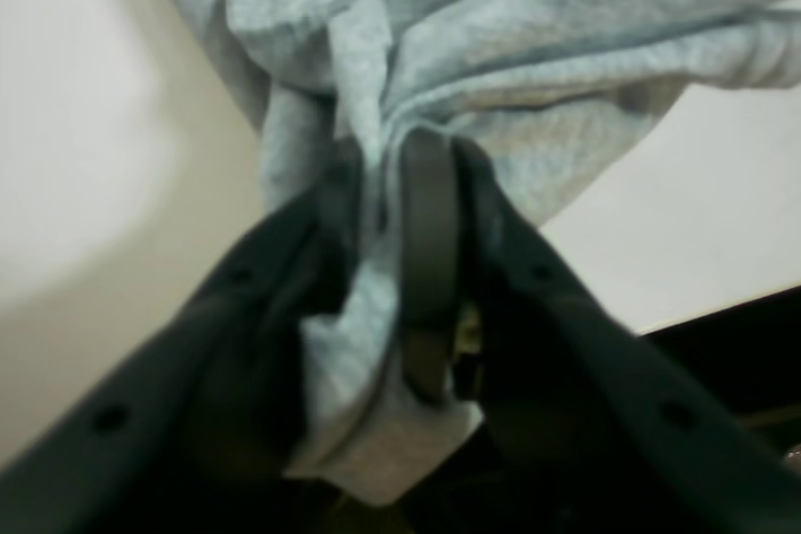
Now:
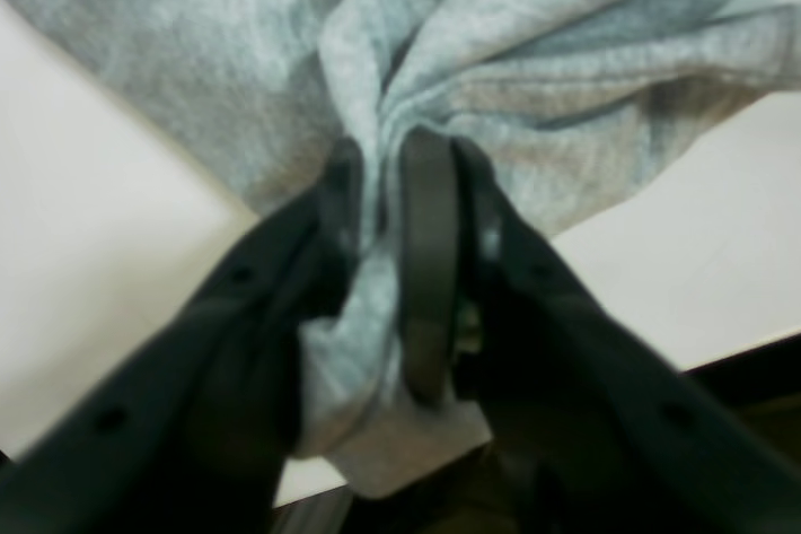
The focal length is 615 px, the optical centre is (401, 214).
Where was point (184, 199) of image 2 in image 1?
[185, 112]
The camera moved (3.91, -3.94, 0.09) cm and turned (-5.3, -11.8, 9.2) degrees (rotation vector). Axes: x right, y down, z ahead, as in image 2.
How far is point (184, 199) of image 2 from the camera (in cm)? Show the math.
In image 1: (185, 112)
Lens distortion: small
Corrected for the turn = (185, 112) rotated by (5.3, 11.8, -9.2) degrees = (299, 84)
Shift in x = 299 - 184 = 115 px
Pixels from centre = 299 - 401 = -102 px
Depth = (focal length * move right - pixels from centre * move ahead) / shift = (615 * 3.91 - (-102) * 0.09) / 115 = (2404.65 - (-9.18)) / 115 = 2413.83 / 115 = 21.0 cm
